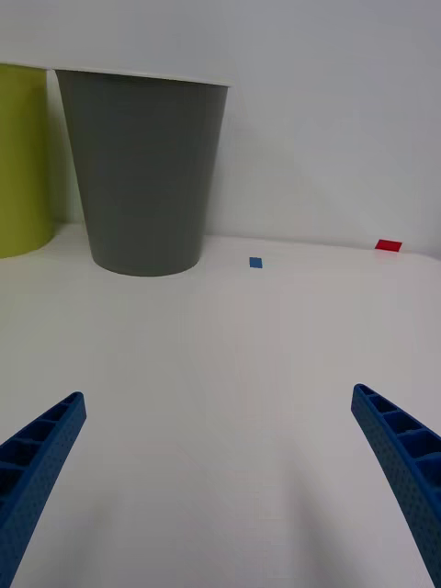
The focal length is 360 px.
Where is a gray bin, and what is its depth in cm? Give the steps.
Position in the image: (148, 175)
Edges: (126, 273), (141, 75)
Size in pixels = √((141 − 126)² + (273 − 75)²) = 199 px
Real size ≈ 22.6 cm
Depth = focal length × real size ÷ size in pixels = 360 × 22.6 ÷ 199 = 40.9 cm
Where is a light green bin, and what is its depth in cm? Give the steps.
Position in the image: (20, 161)
Edges: (27, 68), (27, 253)
Size in pixels = 253 − 68 = 185 px
Real size ≈ 22.5 cm
Depth = focal length × real size ÷ size in pixels = 360 × 22.5 ÷ 185 = 43.8 cm
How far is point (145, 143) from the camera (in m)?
0.379
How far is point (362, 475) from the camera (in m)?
0.239
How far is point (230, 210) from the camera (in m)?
0.616
